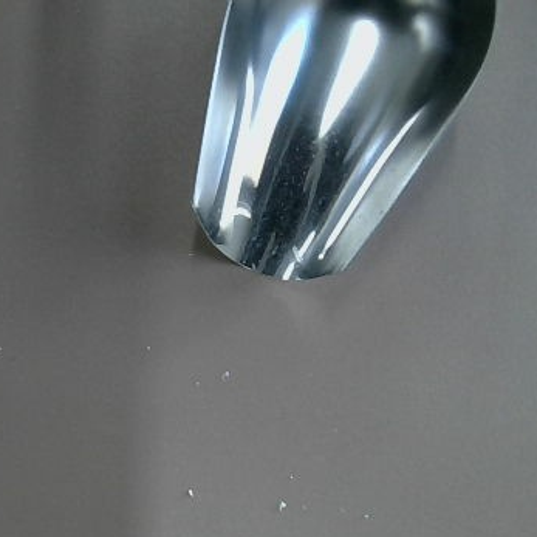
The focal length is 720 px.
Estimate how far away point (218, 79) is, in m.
0.275
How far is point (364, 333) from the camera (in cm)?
30.6
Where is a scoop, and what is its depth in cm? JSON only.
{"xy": [336, 93], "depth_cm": 28.2}
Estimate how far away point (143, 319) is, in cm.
31.3
